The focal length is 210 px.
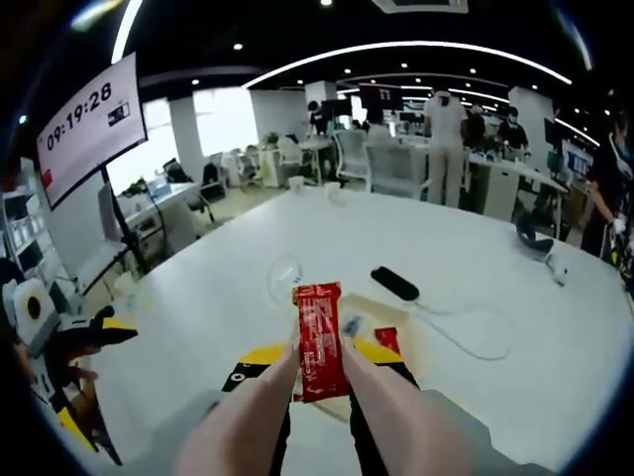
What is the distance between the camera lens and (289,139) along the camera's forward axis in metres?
3.033

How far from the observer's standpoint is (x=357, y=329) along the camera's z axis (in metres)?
0.322

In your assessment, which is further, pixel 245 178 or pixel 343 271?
pixel 245 178

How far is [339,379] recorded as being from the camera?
0.105 metres

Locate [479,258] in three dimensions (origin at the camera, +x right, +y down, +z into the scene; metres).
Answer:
(0.425, 0.034, 0.442)

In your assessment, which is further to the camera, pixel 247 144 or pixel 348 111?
pixel 247 144

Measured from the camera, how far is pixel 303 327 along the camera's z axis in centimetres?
12.4

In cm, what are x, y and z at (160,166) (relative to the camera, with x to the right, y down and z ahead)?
(-342.8, -170.7, 329.6)

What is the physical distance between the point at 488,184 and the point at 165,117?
5796 mm

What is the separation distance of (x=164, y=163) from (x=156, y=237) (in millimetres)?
1844

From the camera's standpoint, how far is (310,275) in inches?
18.85

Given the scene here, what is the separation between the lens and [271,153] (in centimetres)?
348.5

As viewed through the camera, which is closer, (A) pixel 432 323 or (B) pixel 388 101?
(A) pixel 432 323

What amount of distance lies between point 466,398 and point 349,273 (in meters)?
0.356

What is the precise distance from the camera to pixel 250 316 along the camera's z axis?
1.267 feet

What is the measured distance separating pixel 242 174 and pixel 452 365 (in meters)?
4.612

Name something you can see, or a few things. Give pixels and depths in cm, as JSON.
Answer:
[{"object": "snack bar", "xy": [319, 337], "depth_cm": 12.0}, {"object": "tray", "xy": [396, 322], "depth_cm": 32.3}, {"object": "remote", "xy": [395, 283], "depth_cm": 40.5}]

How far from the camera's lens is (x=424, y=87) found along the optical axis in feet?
14.132
